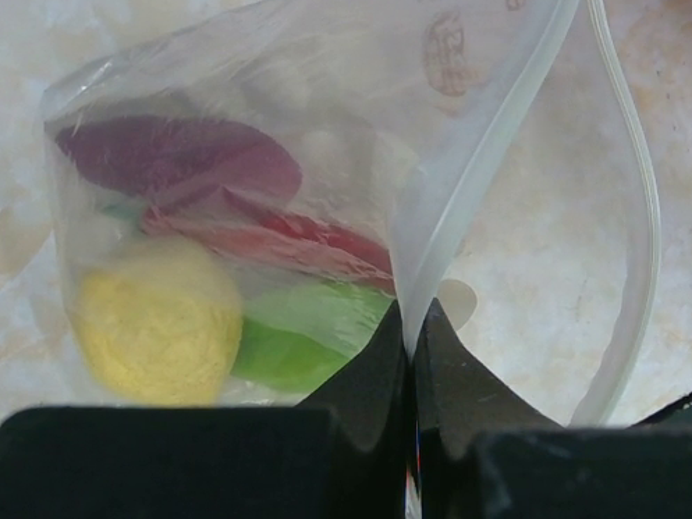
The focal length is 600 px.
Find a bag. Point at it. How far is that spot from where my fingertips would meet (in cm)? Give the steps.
Where the fingertips would meet: at (416, 311), depth ≈ 14.9 cm
Bag: at (364, 148), depth ≈ 33.3 cm
Forward = object depth − fingertip depth = 33.3 − 14.9 = 18.4 cm
Right of the fingertips ≈ -2.9 cm
Down from the fingertips ≈ -6.6 cm
Distance = √(forward² + right² + down²) = √(18.4² + (-2.9)² + (-6.6)²) = 19.8 cm
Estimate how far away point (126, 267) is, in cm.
26.3
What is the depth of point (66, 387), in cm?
30.2
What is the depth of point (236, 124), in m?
0.321
